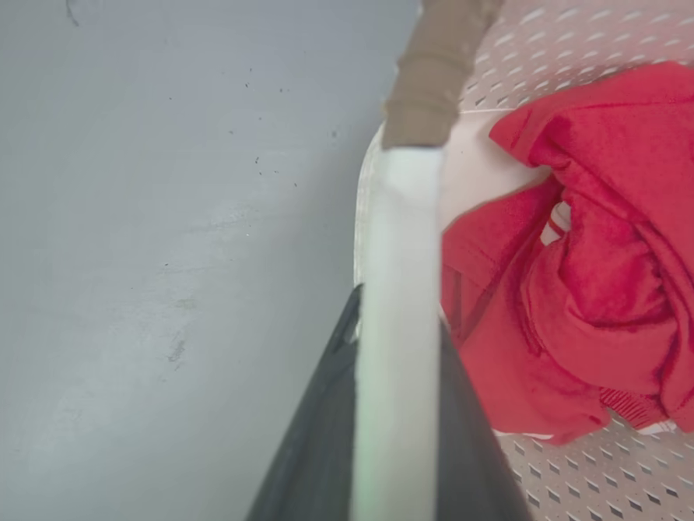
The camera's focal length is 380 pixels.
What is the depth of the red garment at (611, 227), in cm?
21.3
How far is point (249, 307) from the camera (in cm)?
32.0
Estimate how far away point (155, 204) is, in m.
0.306
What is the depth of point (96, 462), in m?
0.320
